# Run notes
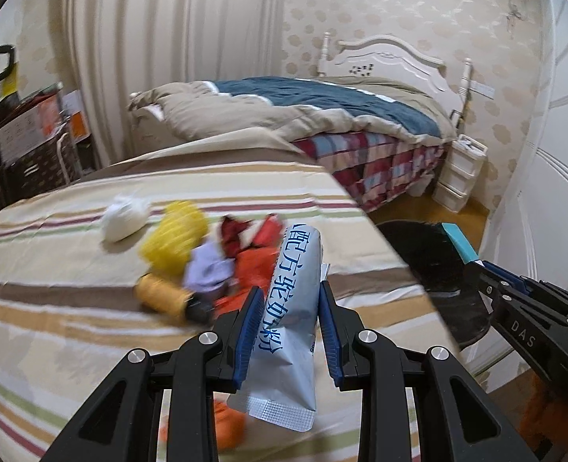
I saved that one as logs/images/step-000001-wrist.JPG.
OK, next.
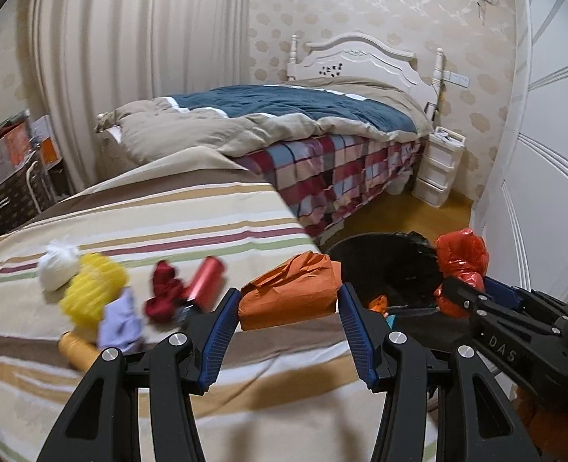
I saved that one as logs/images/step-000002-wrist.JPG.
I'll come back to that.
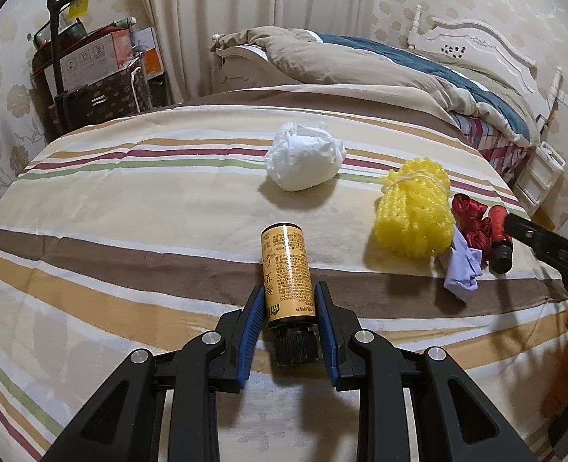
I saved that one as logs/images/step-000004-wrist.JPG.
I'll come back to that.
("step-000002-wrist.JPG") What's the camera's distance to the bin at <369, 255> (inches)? 15.8 in
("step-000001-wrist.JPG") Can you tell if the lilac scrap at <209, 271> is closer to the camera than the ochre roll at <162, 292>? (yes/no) no
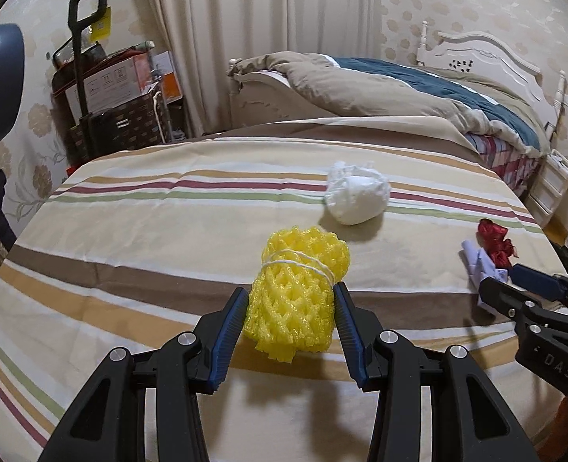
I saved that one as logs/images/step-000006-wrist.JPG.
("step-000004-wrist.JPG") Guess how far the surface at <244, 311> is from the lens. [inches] 3.7 in
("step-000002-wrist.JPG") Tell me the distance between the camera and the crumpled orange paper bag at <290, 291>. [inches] 4.3 in
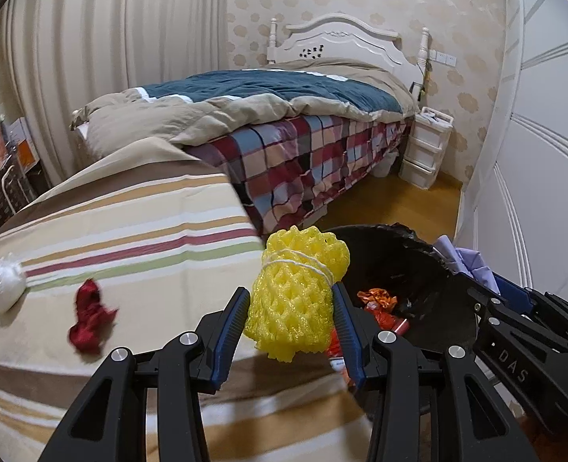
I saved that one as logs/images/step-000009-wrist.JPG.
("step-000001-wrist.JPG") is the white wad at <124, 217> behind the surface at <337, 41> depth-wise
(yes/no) no
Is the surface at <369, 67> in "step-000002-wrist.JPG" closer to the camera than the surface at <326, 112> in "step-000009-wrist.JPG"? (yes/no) no
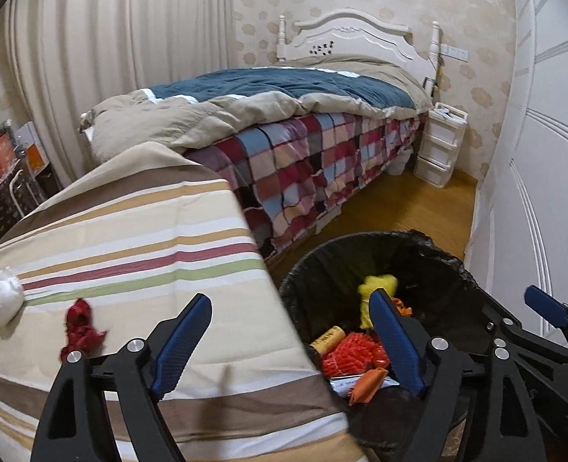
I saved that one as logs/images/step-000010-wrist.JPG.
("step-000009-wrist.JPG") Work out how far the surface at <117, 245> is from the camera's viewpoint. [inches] 7.9 in
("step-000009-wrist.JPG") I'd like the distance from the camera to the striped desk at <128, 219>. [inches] 9.1 in
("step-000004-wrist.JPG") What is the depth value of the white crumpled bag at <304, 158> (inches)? 6.2 in
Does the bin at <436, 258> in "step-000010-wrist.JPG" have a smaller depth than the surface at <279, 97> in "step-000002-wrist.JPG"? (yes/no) yes
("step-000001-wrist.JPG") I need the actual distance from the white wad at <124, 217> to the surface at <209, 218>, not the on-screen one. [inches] 4.0 in
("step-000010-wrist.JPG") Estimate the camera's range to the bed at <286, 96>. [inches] 20.4 in
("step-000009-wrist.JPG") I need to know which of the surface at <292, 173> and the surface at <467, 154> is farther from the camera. the surface at <467, 154>
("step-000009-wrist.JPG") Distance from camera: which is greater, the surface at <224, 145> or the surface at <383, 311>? the surface at <224, 145>
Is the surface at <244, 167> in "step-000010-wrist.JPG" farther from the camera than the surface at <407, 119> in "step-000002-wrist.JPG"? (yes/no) no
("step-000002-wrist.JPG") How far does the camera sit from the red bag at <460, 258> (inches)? 6.3 in
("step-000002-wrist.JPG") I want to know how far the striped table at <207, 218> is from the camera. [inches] 11.5 in
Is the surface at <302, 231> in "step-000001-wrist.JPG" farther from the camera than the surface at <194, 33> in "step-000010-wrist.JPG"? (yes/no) no
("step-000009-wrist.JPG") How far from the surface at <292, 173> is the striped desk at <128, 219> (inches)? 19.4 in
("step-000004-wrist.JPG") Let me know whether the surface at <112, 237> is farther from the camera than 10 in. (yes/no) no
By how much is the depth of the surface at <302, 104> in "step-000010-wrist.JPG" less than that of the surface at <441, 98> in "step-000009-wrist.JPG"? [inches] 33.1 in
